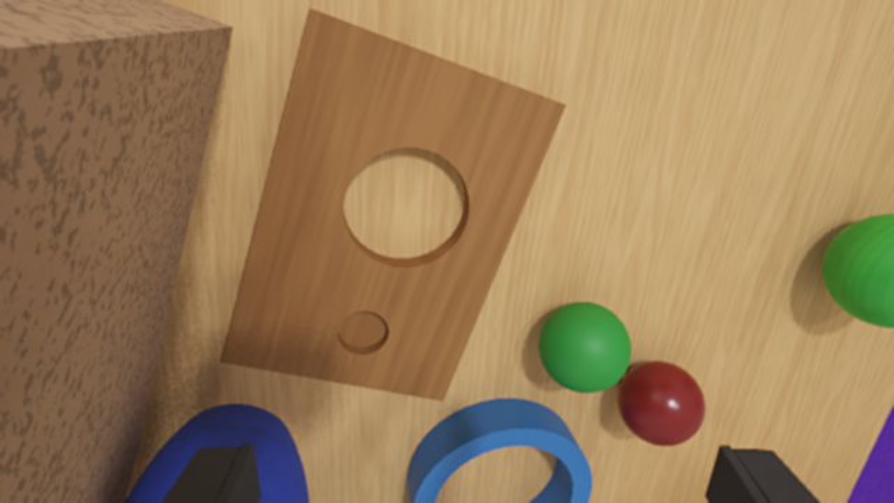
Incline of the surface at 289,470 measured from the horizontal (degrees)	83
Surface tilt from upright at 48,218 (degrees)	0
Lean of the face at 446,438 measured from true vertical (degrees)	0
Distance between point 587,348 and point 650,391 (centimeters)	5.5
